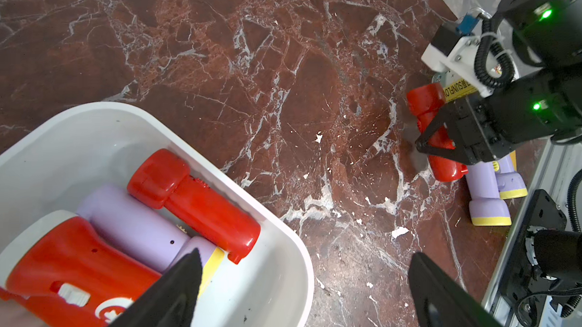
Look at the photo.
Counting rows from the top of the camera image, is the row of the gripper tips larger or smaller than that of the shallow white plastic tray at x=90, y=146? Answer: The row number is larger for the gripper tips.
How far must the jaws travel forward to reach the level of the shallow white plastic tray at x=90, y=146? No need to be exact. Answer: The shallow white plastic tray: 12 centimeters.
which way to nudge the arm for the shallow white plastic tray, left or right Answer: left
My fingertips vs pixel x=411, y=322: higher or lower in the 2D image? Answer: The fingertips are higher in the 2D image.
